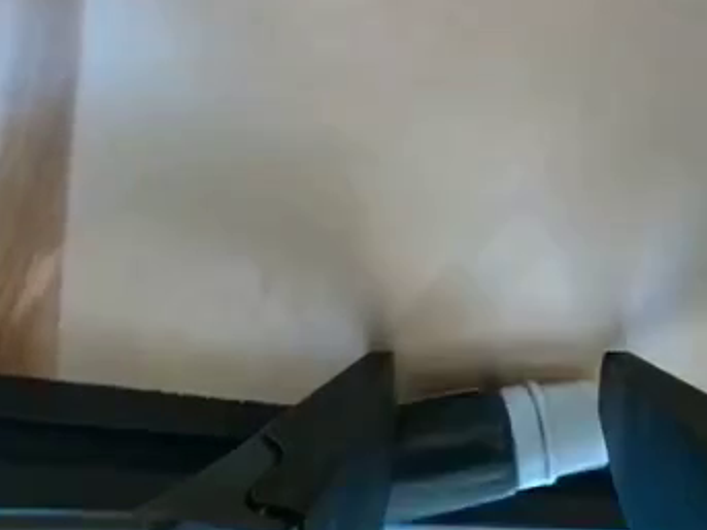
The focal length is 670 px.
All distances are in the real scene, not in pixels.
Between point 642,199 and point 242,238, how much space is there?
46 mm

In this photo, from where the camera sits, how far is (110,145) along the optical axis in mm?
65

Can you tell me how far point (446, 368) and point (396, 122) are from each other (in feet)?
0.177

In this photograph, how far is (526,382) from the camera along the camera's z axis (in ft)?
0.364

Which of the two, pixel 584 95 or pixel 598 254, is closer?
pixel 584 95

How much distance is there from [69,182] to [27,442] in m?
0.055

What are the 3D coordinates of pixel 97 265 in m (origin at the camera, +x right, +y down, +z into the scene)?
(-0.029, 0.000, 0.081)

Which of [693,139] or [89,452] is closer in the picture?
[693,139]

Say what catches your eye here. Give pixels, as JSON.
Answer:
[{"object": "white band", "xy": [559, 432]}]

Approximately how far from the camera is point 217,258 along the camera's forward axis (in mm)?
80

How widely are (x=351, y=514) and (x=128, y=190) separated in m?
0.042

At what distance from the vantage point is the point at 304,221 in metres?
0.075

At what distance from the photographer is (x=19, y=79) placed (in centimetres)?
5.9

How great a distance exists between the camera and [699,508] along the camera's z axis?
70 millimetres

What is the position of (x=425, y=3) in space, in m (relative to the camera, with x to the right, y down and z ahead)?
(0.006, -0.021, 0.052)

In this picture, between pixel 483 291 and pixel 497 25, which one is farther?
pixel 483 291

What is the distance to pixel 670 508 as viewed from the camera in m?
0.077

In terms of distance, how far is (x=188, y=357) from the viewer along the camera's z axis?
10.0cm
